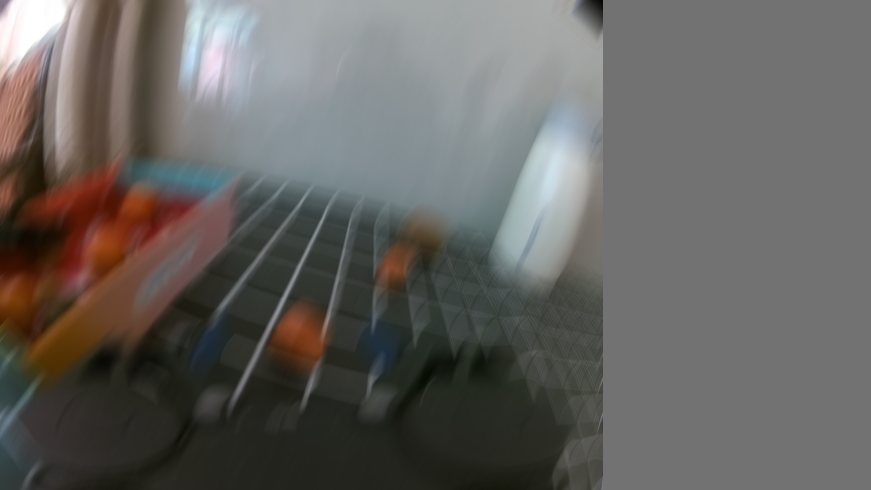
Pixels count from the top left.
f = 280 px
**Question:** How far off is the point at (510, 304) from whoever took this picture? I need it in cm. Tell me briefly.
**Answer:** Depth: 25.0 cm.

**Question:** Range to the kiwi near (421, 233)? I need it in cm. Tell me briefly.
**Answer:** 30.0 cm, roughly.

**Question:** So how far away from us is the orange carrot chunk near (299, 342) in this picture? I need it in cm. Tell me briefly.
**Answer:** 15.8 cm, roughly.

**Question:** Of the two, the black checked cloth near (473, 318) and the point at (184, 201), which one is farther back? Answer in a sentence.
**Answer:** That would be the point at (184, 201).

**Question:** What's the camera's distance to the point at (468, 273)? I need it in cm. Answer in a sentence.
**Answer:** It's 30.4 cm away.

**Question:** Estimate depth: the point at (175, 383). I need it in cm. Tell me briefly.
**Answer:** Roughly 6.3 cm.

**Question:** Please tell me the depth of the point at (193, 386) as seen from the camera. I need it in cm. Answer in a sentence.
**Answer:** It's 6.1 cm away.

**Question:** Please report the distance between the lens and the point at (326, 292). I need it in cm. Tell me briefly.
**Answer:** Estimated at 23.9 cm.

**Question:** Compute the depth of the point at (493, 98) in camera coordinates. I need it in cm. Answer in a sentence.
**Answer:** That's 30.5 cm.

